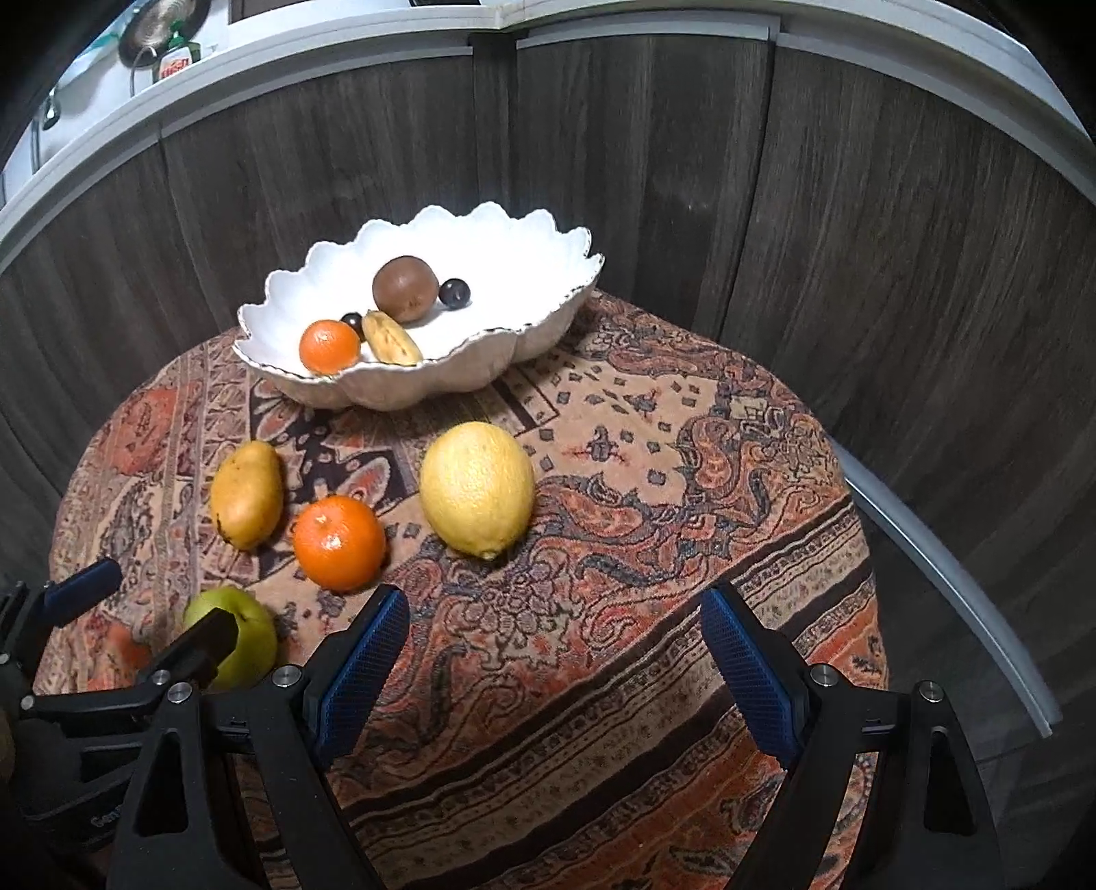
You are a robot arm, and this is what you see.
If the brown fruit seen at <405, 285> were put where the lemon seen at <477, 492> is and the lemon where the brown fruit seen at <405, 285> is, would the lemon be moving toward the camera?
No.
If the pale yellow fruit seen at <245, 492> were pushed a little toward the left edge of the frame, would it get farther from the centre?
Yes.
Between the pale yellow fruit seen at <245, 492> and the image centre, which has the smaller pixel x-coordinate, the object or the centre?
The object.
